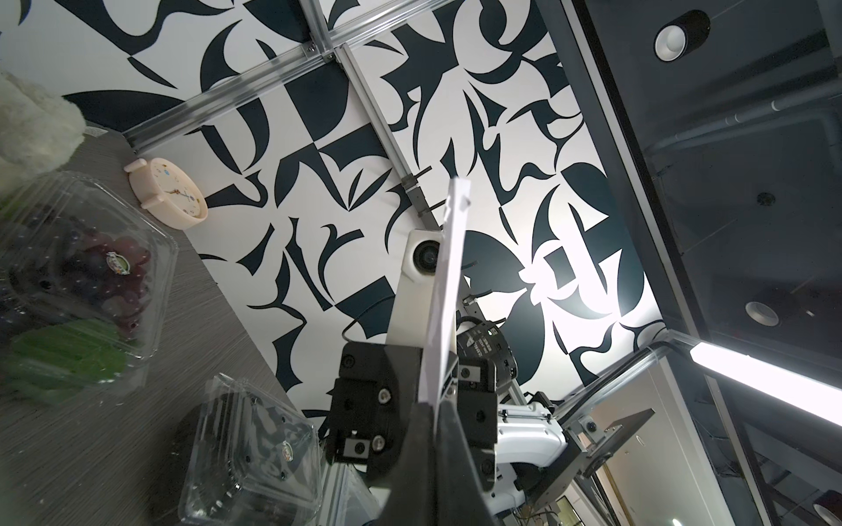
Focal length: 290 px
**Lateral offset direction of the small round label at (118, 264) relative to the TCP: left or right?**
left

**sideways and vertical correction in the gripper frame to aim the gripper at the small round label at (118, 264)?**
left: 31.8 cm, then down: 5.7 cm

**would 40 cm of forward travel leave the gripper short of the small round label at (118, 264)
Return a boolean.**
false

